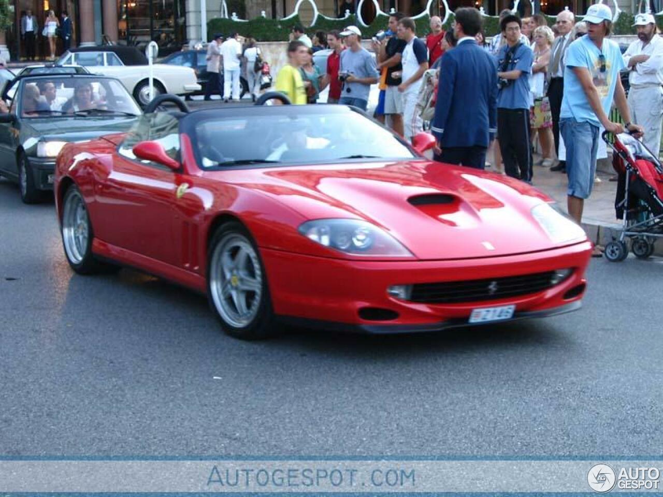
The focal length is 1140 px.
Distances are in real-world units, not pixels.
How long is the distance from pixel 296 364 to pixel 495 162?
8150mm

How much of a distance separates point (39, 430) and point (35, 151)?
8312mm

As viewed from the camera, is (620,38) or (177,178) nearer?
(177,178)

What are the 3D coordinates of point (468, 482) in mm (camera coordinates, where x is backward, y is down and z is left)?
(-4125, 845, -494)

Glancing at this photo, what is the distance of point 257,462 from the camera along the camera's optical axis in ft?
14.3

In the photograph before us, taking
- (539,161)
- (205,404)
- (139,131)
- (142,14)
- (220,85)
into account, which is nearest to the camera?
(205,404)

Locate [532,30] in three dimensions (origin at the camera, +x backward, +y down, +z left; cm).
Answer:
(-1533, -292, -269)

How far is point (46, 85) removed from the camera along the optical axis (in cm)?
1360

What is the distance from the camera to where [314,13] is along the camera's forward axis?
43.9 metres

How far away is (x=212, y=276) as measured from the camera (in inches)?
255

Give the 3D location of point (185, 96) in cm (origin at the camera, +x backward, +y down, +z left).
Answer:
(-3281, -437, 420)

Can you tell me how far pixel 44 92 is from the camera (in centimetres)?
1359

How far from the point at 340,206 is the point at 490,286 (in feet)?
2.88

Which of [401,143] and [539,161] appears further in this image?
[539,161]

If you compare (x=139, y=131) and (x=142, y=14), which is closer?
(x=139, y=131)

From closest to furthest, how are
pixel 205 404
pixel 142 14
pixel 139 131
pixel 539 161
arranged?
1. pixel 205 404
2. pixel 139 131
3. pixel 539 161
4. pixel 142 14

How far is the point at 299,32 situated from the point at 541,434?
53.6 ft

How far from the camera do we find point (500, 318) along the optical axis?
595 cm

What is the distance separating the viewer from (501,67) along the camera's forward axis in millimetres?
11961

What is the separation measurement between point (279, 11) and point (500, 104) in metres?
36.2

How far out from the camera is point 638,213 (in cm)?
916

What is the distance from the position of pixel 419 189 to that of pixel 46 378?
223 cm

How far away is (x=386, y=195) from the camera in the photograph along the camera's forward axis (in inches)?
243
